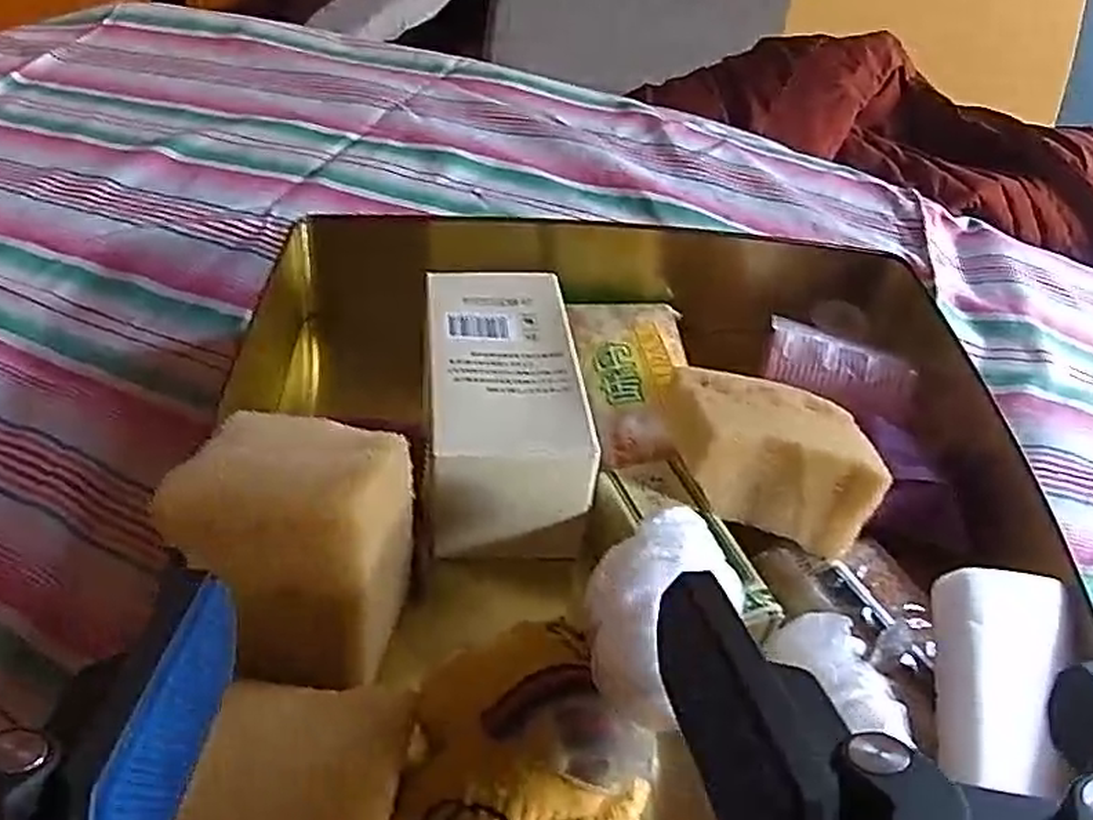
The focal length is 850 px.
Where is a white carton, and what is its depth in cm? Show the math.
Position in the image: (512, 416)
Edges: (428, 415), (593, 416)
Span in the image = sqrt((593 - 428)^2 + (416 - 415)^2) = 165 px
Actual span ≈ 5.1 cm
Depth = focal length * actual span / span in the image = 850 * 5.1 / 165 = 26.3 cm
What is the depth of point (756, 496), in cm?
25.2
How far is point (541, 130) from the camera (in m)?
0.527
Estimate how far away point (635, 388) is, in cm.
31.8
